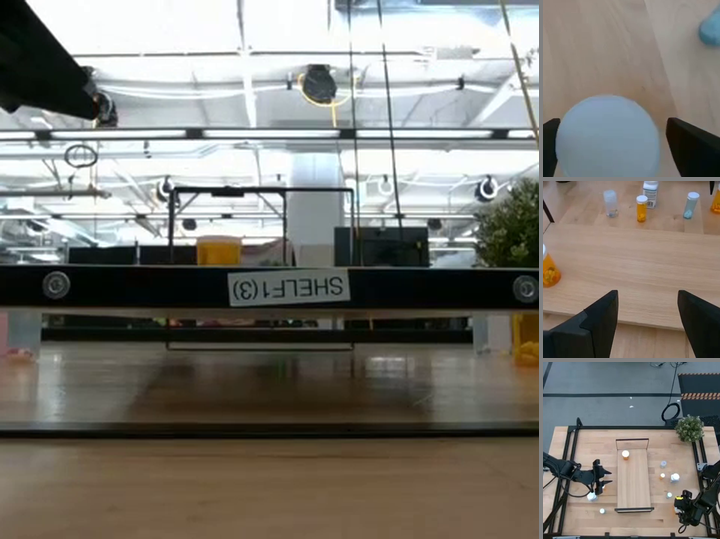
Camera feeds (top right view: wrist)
Operator: Give the depth of the spot at pixel (579, 23) relative to the camera.
Robot: 0.156 meters from the camera.
Operator: Give the depth of the white cap at (607, 147) relative to the camera.
Robot: 0.090 meters from the camera.
Operator: Give the depth of the spot at pixel (629, 93) relative to the camera.
Robot: 0.156 meters from the camera.
